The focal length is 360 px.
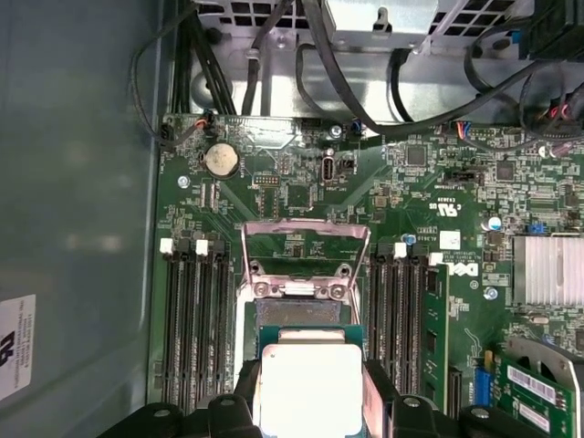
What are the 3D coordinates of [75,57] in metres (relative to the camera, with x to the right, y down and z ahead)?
(-0.082, -0.064, 0.136)

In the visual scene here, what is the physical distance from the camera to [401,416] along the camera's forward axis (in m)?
0.099

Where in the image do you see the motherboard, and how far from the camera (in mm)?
(429, 182), 230 mm

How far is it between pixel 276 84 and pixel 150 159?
3.84 inches

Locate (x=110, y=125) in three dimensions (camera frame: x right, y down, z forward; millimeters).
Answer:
(-85, -46, 169)

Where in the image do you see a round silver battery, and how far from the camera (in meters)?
(221,161), 0.222 meters

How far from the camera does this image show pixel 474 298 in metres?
0.226

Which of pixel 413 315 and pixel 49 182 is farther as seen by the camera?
pixel 413 315

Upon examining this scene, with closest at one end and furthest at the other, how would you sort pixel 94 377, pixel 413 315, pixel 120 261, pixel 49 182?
pixel 49 182 → pixel 94 377 → pixel 120 261 → pixel 413 315

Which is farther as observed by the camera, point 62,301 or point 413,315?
point 413,315

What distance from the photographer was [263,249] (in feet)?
0.739

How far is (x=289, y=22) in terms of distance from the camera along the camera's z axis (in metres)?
0.234

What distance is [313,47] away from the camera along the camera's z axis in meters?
0.223

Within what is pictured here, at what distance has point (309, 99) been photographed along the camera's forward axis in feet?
0.763

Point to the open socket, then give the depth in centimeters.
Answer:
[302, 315], 21.8 centimeters

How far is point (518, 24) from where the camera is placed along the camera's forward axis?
220 millimetres

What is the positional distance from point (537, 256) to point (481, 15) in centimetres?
15.2

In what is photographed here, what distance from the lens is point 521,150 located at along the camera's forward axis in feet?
0.761

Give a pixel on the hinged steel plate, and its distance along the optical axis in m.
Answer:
(305, 245), 0.226 m

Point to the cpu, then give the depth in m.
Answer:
(310, 388), 0.149 m

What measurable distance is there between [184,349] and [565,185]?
262 mm

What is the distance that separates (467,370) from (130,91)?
255 mm
